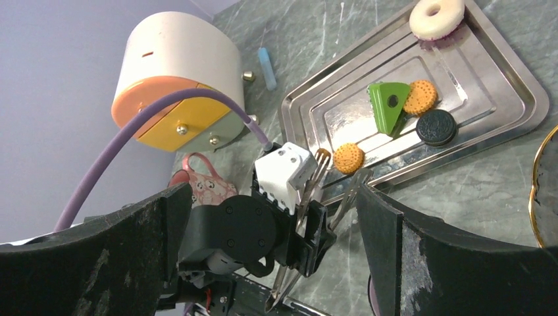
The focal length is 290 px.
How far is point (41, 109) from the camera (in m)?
0.621
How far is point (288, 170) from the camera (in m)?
0.294
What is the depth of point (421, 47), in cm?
41.8
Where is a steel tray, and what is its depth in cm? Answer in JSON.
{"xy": [519, 99], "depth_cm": 32.4}
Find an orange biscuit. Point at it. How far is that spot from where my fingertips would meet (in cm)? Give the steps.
Where the fingertips would meet: at (273, 192), depth ≈ 14.9 cm
Orange biscuit: at (347, 158), depth ≈ 43.6 cm
Ahead = object depth - fingertip depth = 43.6 - 14.9 = 28.7 cm
Right of the fingertips ≈ 10.3 cm
Down from the fingertips ≈ -1.6 cm
Total distance = sqrt(ahead^2 + right^2 + down^2) = sqrt(28.7^2 + 10.3^2 + (-1.6)^2) = 30.5 cm
